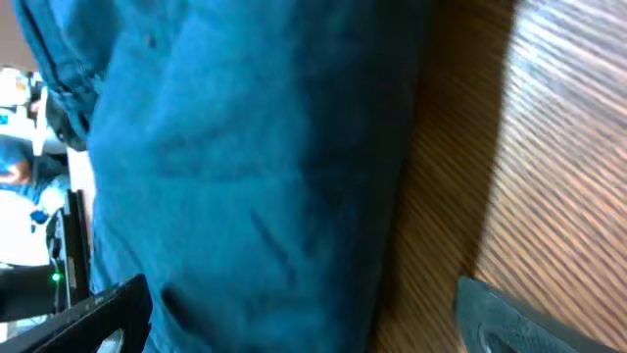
Input: What is the depth value of pixel 59,326? Reply in plain English.
Output: Roughly 6.2 cm from the viewpoint.
Input: Estimate the true distance between pixel 474,206 and pixel 256,188. Reply in plain English.
Output: approx 6.7 cm
Input: how far is it pixel 82,335 to pixel 59,326
Reply in plain English.
Output: They're about 0.6 cm apart.
Input: How far is pixel 484,327 from where the picture was taken? Reply in plain English.
Output: About 8.3 cm from the camera.
Input: How far does pixel 474,206 lie from the point of view of this shot? Reply in plain English.
Output: It's about 9.9 cm away.
